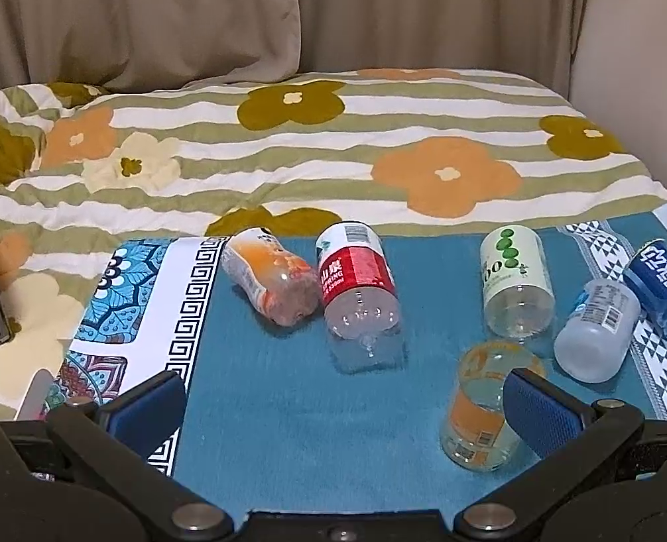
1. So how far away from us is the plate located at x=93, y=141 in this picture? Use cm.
There isn't a plate in this view.
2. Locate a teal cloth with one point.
x=288, y=426
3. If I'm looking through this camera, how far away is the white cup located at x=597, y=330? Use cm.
34.2 cm
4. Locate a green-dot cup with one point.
x=514, y=280
